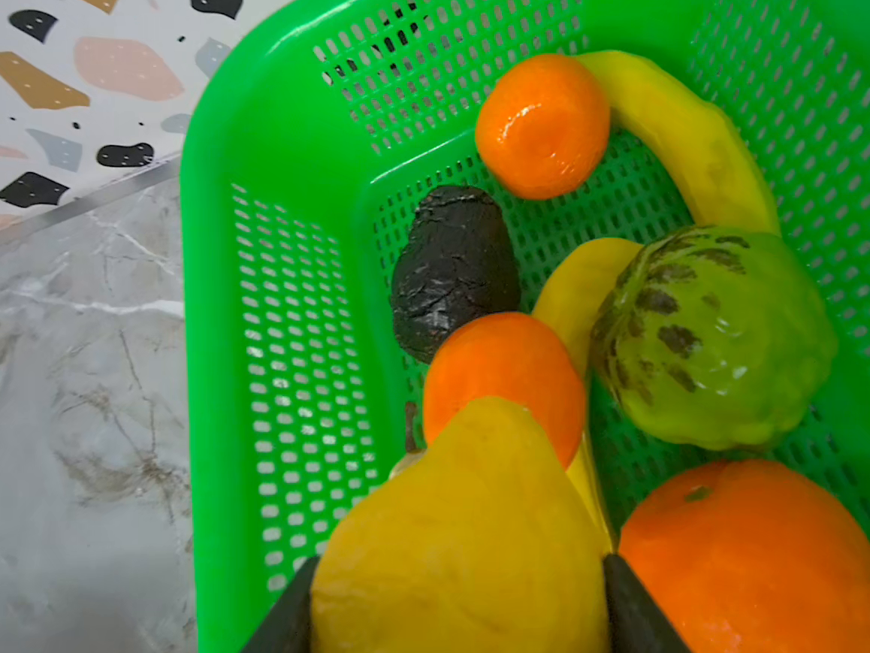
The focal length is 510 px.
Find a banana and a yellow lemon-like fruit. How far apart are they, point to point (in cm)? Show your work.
Banana: at (687, 131), depth ≈ 22.1 cm
Yellow lemon-like fruit: at (457, 594), depth ≈ 7.1 cm
Difference in the image plane ≈ 14.5 cm
Depth difference = 22.1 − 7.1 = 15.0 cm
Distance = √(difference in the image plane² + depth difference²) = √(14.5² + 15.0²) = 20.9 cm
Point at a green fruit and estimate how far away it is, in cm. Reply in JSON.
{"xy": [712, 340], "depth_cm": 14.9}
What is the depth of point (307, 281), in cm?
25.1
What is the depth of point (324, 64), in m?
0.246
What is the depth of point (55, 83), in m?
0.342
